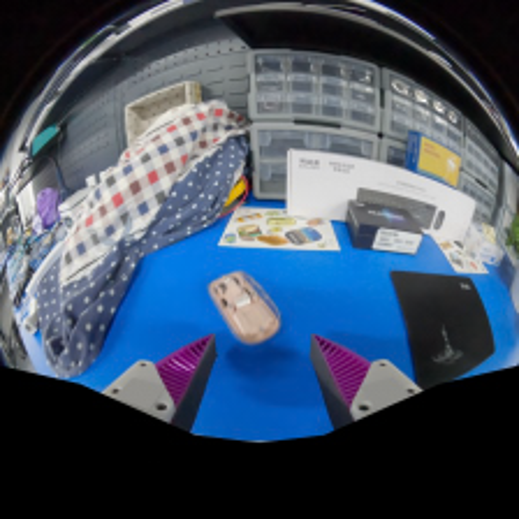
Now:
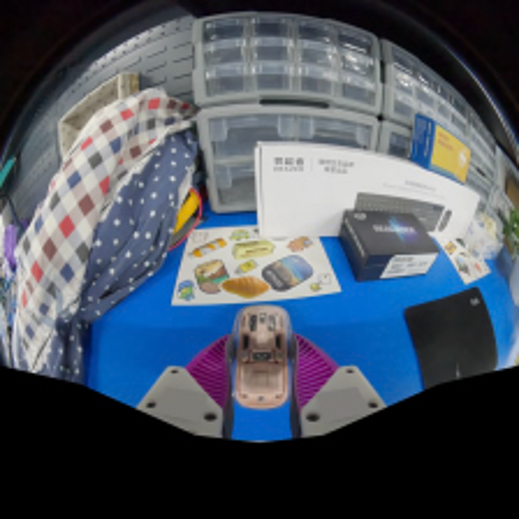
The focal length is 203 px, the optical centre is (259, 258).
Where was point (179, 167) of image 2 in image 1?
[236, 159]
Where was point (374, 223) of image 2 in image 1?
[369, 209]
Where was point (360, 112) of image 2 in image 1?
[364, 131]
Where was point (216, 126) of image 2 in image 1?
[263, 135]
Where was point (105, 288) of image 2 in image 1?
[169, 227]
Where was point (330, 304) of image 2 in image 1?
[330, 256]
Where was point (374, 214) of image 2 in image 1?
[371, 204]
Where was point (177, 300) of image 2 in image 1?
[222, 243]
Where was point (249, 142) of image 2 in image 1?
[284, 149]
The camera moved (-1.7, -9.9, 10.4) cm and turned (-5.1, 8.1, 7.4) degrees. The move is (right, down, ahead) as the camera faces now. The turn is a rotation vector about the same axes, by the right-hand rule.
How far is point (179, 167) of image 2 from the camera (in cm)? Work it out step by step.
In image 1: (236, 159)
Lens distortion: too large to triangulate
Estimated depth ≈ 25.0 cm
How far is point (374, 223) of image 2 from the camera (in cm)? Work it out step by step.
In image 1: (369, 209)
Lens distortion: too large to triangulate
Estimated depth ≈ 25.1 cm
